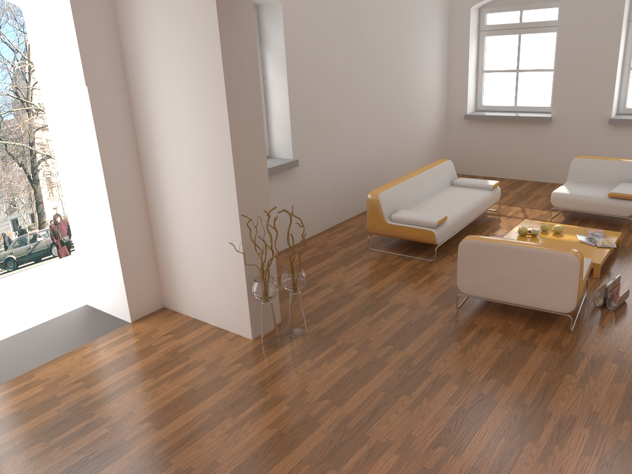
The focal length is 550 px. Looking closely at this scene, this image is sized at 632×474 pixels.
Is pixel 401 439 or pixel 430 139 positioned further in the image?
pixel 430 139

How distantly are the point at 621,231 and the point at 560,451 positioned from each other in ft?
13.3

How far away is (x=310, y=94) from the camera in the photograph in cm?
619

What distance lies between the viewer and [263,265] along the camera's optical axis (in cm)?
409

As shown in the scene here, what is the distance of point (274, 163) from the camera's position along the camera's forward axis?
595cm

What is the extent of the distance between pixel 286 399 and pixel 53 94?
10.1 ft

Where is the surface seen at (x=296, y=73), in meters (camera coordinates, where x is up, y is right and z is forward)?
(1.78, -0.21, 5.96)

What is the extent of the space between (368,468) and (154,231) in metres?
2.78

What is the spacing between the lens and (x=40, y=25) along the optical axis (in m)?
4.24

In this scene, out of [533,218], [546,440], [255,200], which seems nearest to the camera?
[546,440]

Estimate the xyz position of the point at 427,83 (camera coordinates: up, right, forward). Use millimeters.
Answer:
(2346, 1704, 8371)

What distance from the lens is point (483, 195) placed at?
6650 mm

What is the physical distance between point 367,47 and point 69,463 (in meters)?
5.70

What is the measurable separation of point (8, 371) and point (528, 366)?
4.22 metres

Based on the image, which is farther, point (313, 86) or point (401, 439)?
point (313, 86)

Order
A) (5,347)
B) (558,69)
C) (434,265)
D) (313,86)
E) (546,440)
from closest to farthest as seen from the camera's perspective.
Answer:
(546,440) < (5,347) < (434,265) < (313,86) < (558,69)

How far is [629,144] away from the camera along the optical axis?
758cm

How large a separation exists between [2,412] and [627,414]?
13.0 feet

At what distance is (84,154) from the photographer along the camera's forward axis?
4422 millimetres

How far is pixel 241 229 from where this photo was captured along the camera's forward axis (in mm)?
4067

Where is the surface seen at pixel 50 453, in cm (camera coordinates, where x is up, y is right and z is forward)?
(-128, -157, 323)

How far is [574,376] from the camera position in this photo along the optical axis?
3658 mm
